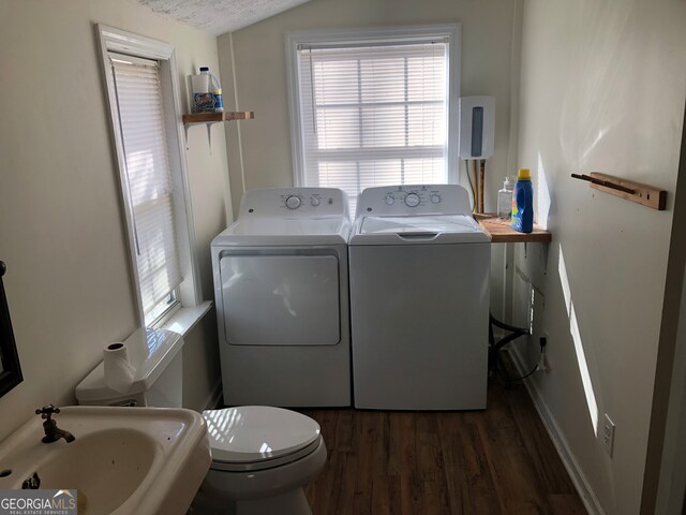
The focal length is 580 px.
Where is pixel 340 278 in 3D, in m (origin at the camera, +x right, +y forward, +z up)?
(-0.01, 2.68, -0.10)

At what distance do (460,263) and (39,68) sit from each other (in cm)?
179

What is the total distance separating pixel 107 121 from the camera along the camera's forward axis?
1.92 m

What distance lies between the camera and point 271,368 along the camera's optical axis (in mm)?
2842

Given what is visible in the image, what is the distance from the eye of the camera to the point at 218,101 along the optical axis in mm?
2693

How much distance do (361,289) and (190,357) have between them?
0.85 metres

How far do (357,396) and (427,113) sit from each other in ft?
5.22

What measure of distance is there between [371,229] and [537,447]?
122 cm

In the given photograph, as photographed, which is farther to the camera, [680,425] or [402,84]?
[402,84]

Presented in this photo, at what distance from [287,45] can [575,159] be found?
1.69m

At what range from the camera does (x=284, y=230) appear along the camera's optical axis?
280 centimetres

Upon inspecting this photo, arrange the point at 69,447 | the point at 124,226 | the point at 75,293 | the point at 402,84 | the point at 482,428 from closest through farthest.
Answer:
the point at 69,447, the point at 75,293, the point at 124,226, the point at 482,428, the point at 402,84

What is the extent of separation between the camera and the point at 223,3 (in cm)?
252

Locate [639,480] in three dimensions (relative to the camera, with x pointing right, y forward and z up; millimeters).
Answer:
(860, 1677, -645)

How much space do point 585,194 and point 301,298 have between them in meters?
1.30

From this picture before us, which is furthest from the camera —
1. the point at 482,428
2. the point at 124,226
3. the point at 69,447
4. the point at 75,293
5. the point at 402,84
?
the point at 402,84

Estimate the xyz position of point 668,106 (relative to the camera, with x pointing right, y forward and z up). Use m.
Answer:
(0.83, 1.47, 0.38)

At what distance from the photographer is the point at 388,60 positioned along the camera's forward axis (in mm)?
3180

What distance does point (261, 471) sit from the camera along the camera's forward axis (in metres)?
1.77

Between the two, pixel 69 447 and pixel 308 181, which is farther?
pixel 308 181

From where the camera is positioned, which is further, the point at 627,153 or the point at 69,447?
the point at 627,153

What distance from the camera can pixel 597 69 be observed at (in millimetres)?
1962

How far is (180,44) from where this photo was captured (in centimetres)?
259
